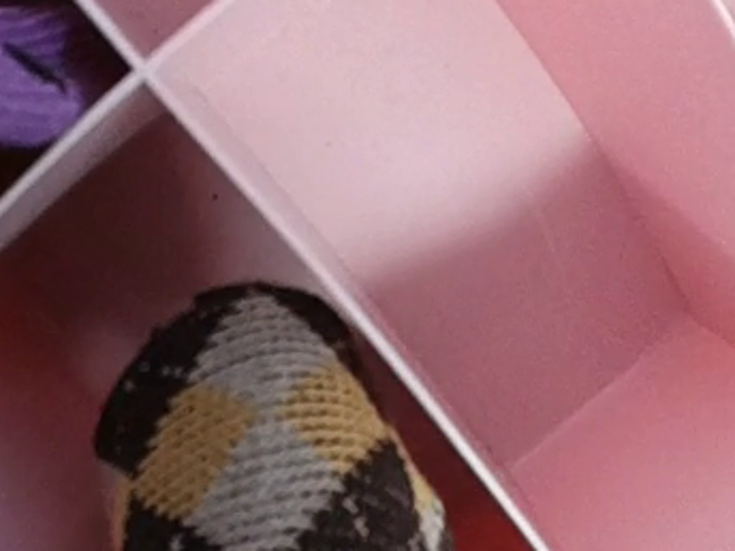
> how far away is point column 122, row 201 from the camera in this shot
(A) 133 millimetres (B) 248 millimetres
(A)
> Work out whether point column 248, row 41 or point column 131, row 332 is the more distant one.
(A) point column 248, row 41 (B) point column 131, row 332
(B)
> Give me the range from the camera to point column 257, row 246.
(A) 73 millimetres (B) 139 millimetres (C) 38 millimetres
(B)
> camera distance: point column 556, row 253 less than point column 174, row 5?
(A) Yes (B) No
(B)
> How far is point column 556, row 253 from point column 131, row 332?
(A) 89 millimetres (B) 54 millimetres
(A)
